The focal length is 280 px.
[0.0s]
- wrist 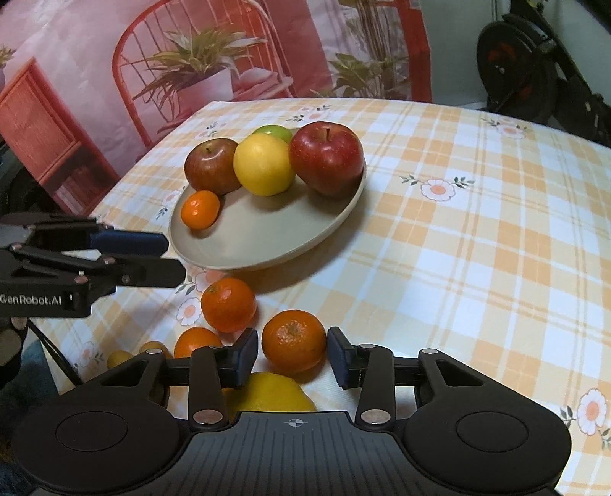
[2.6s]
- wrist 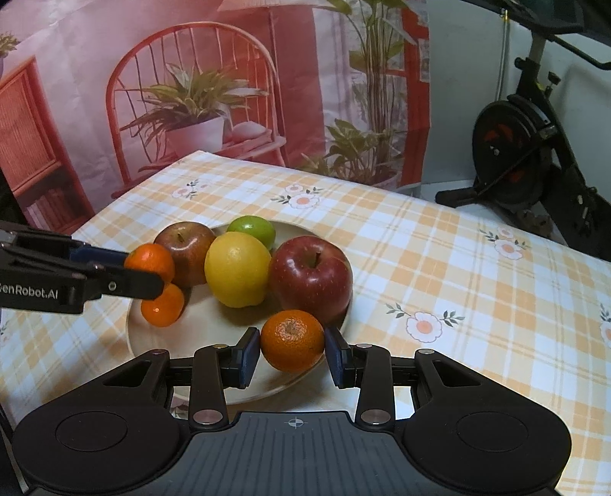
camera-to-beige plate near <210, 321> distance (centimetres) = 23.7
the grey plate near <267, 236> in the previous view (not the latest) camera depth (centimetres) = 24.2
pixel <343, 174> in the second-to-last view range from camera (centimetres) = 20.6
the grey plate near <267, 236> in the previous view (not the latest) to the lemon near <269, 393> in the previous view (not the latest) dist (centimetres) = 15.3
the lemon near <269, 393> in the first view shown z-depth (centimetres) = 11.1
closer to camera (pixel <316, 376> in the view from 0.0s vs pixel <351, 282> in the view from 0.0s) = pixel <316, 376> in the view from 0.0s
